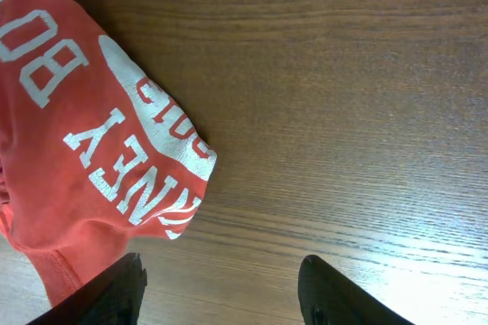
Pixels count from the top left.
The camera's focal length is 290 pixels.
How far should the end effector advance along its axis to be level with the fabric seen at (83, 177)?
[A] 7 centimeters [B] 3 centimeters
A
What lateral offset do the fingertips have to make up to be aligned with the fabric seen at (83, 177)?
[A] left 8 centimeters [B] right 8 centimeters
A
